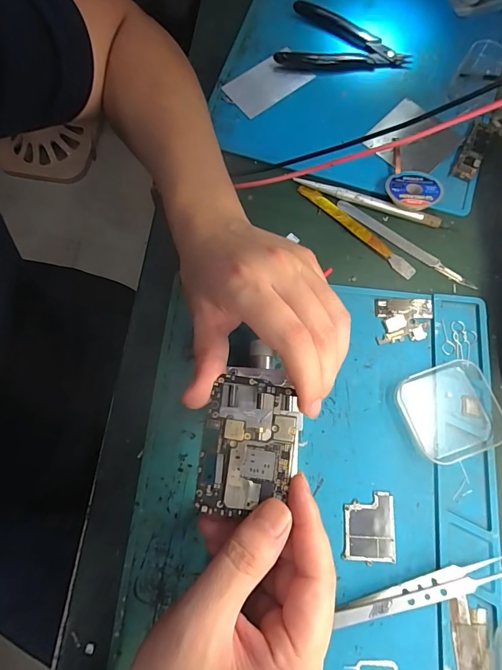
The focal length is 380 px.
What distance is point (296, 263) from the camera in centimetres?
22.2

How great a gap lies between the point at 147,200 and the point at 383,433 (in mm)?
1099

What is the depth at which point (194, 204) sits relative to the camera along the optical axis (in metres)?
0.265

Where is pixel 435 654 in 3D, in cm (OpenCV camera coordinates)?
(11.5, 20.0, 24.1)

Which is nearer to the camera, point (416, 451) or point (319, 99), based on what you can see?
point (416, 451)

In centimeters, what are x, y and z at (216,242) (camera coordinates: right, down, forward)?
(-2.1, -5.6, 23.5)

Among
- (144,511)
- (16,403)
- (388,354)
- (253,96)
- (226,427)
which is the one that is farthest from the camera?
(16,403)

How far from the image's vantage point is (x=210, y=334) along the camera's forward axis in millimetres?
225

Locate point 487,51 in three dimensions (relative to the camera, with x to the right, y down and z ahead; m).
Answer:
(0.220, -0.264, 0.359)

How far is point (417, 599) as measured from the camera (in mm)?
236

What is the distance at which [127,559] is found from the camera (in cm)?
25.9

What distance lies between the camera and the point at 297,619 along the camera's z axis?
164mm

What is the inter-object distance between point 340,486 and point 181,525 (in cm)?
11.4

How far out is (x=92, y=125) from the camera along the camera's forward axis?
1.175 m

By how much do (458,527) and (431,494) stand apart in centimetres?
2.6

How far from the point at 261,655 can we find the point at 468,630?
0.563ft

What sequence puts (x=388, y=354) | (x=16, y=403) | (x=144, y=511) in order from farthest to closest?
(x=16, y=403) → (x=388, y=354) → (x=144, y=511)

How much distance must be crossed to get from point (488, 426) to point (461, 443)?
0.081 feet

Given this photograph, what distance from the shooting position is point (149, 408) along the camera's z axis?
29.0 centimetres

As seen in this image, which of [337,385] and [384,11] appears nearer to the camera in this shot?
[337,385]

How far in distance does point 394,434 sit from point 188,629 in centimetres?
18.5

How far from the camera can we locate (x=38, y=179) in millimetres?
1188

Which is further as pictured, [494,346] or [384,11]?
[384,11]
